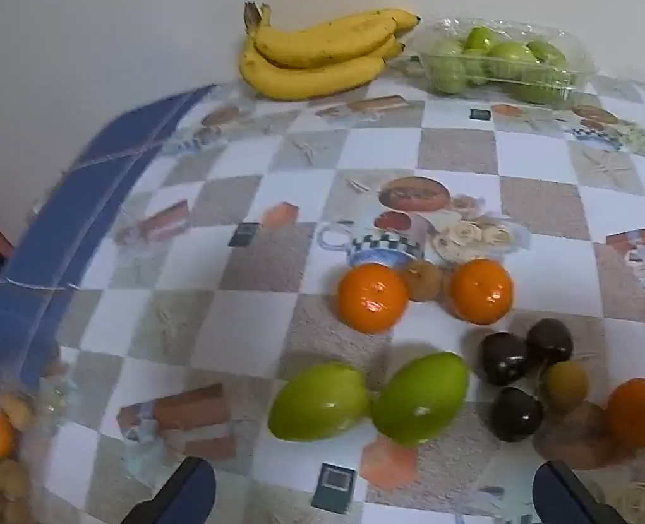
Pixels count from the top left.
**Is the surface at <448, 374> nearer to the point the photo was taken from than the surface at <359, 333>? Return a boolean.**
true

**which of the surface at <517, 523> and the surface at <249, 401> does the camera see from farther away**
the surface at <249, 401>

**i need the depth for the surface at <622, 242>**
8.5 inches

